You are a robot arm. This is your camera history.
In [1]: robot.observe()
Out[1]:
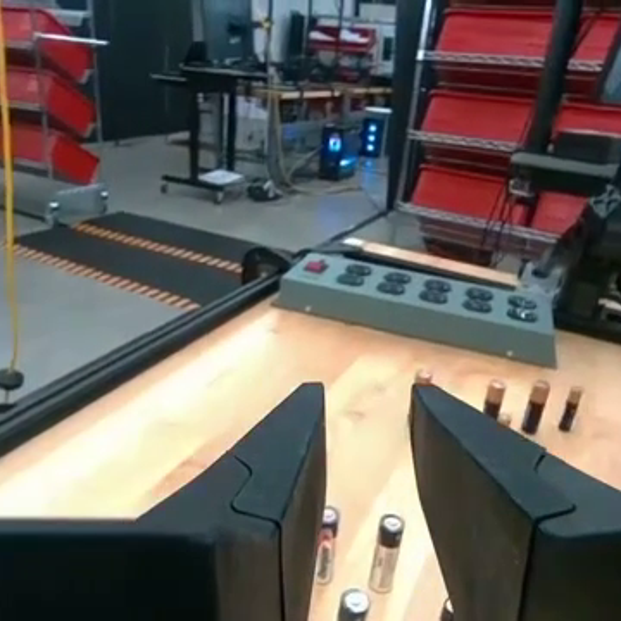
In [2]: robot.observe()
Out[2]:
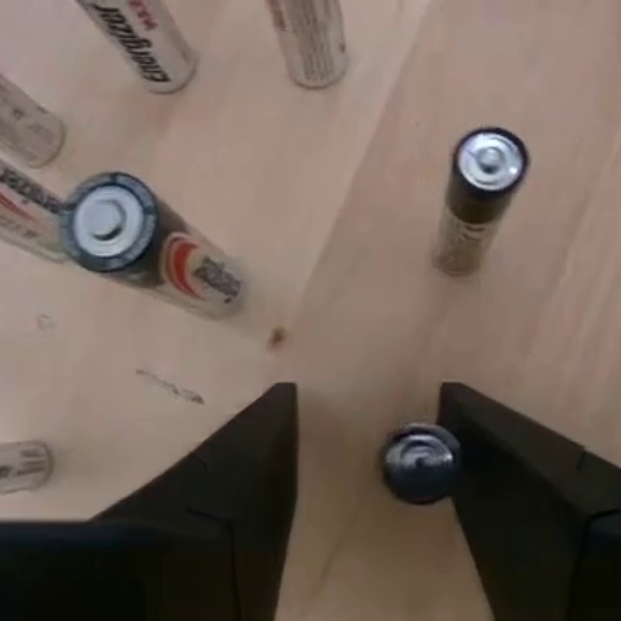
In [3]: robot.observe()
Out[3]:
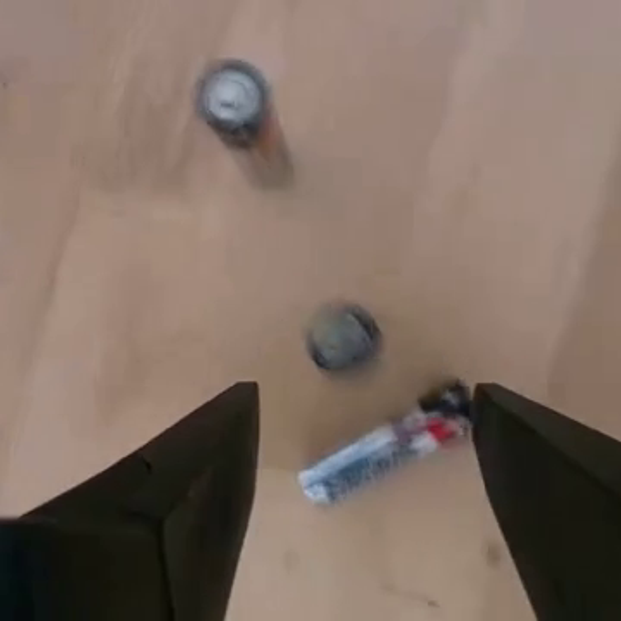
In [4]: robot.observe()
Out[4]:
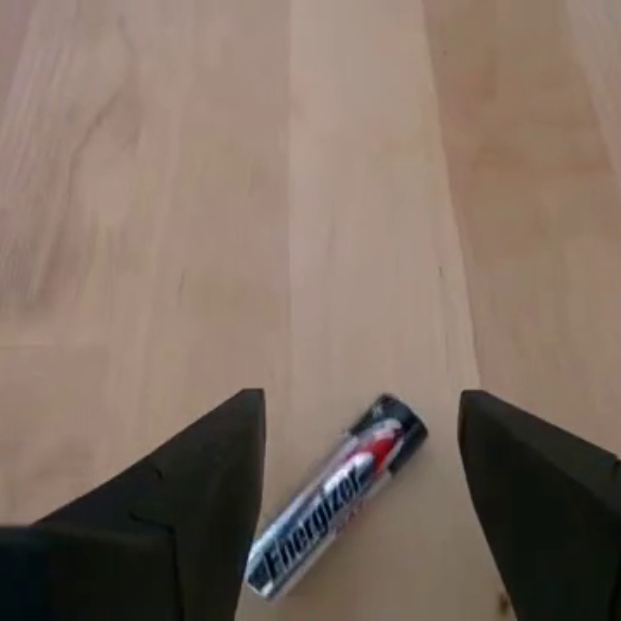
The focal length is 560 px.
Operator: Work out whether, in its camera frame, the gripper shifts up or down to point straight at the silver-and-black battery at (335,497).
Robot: Go down to aim at the silver-and-black battery at (335,497).
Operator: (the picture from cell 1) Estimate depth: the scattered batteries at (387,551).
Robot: Close to 32.3cm.
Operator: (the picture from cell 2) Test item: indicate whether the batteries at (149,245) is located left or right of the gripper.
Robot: I'm going with left.
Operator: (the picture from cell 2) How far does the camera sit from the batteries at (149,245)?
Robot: 7.5cm, roughly.
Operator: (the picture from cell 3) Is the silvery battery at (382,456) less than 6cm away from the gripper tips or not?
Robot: Yep
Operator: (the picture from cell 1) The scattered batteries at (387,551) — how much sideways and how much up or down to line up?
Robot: About 2.7cm to the right and 18.3cm down.
